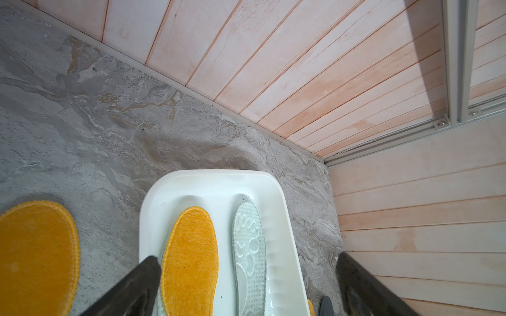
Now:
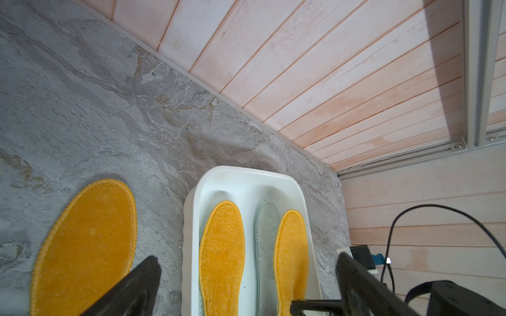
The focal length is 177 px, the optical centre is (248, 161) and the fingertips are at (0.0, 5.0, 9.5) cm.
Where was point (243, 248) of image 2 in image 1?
[216, 256]
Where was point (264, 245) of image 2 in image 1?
[243, 246]
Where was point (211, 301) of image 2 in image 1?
out of view
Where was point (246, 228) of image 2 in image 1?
[218, 234]
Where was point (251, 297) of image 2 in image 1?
[229, 307]
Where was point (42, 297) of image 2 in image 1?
out of view
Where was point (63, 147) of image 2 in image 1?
out of view
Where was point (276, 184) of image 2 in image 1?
[252, 182]
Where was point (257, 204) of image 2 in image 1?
[233, 205]
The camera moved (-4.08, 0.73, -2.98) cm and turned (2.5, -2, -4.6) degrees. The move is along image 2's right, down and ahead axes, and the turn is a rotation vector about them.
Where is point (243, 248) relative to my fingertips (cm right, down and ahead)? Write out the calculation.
In image 1: (216, 256)
Lens distortion: small
Without the rotation = (216, 256) rotated by (-2.5, 2, 4.6) degrees = (214, 263)
Disparity in x = 214 - 243 = -29 px
Pixels from centre = 214 - 248 = -34 px
Depth = (focal length * move right - pixels from centre * move ahead) / disparity = (177 * (-4.08) - (-34) * (-2.98)) / (-29) = (-722.16 - 101.32) / (-29) = -823.48 / (-29) = 28.4 cm
Right of the camera ~ -0.8 cm
Down from the camera ~ 13.0 cm
Offset = (right, down, depth) - fingertips = (-0.8, 13.0, 28.4) - (0.0, 5.0, 9.5) = (-0.8, 8.0, 18.9) cm
Is that point where the fingertips would close? no
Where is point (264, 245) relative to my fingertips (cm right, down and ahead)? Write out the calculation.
In image 1: (243, 246)
Lens distortion: small
Without the rotation = (243, 246) rotated by (-2.5, 2, 4.6) degrees = (242, 255)
Disparity in x = 242 - 264 = -22 px
Pixels from centre = 242 - 248 = -6 px
Depth = (focal length * move right - pixels from centre * move ahead) / disparity = (177 * (-4.08) - (-6) * (-2.98)) / (-22) = (-722.16 - 17.88) / (-22) = -740.04 / (-22) = 33.6 cm
Right of the camera ~ 3.1 cm
Down from the camera ~ 14.8 cm
Offset = (right, down, depth) - fingertips = (3.1, 14.8, 33.6) - (0.0, 5.0, 9.5) = (3.1, 9.8, 24.1) cm
Is that point where the fingertips would close? no
